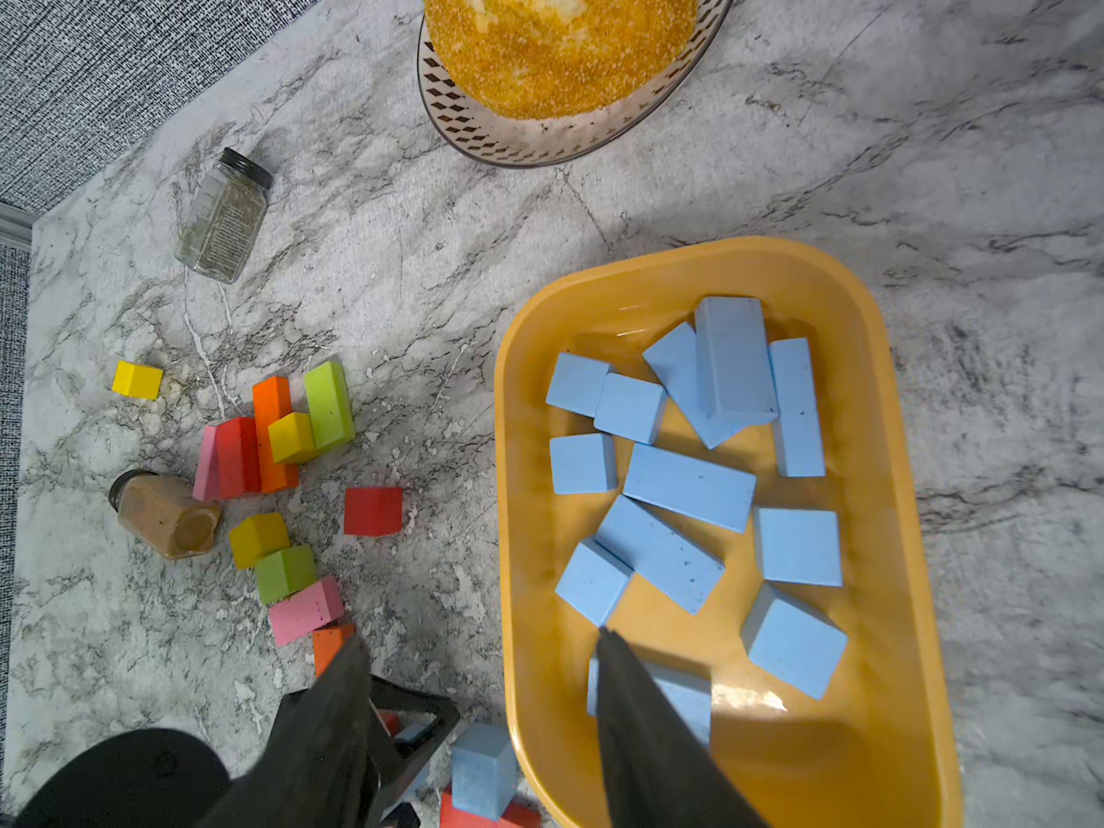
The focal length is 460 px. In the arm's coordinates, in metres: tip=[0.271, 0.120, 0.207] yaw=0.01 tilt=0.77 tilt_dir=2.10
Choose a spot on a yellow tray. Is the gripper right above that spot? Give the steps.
Yellow tray: pixel (686, 258)
Going straight down, the gripper lands at: (624, 563)
Error right in the image ≈ 0.040 m
Error up in the image ≈ 0.134 m
Image right, in the arm's axes = (cos(yaw), sin(yaw)) = (cos(0.01), sin(0.01)) = (1.000, 0.010)
Image up, in the arm's axes = (-sin(yaw), cos(yaw)) = (-0.010, 1.000)
Move = error right × image right + error up × image up = 0.040 × (1.000, 0.010) + 0.134 × (-0.010, 1.000) = (0.039, 0.134) m
Goal = tip + move = (0.271, 0.120) + (0.039, 0.134) = (0.310, 0.254) m
Length of the move = √(0.039² + 0.134²) = 0.140 m
Lined up (within 0.02 m)? 0.140 ≥ 0.02, so no
